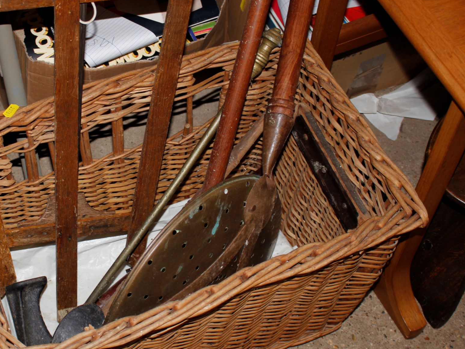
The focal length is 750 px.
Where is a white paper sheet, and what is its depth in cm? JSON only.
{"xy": [90, 264], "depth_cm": 126.4}
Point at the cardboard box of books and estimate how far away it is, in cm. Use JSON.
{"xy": [127, 20], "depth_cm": 123.6}
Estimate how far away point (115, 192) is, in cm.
124.5
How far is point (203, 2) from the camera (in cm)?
128.8
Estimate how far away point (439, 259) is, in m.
1.211
